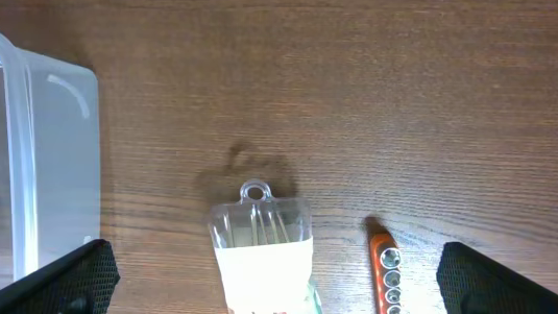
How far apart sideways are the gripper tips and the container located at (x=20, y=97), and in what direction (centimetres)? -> Left: 11.3 centimetres
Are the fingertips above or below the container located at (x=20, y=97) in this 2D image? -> Below
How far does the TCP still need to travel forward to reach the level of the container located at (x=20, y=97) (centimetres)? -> Approx. 6.9 centimetres
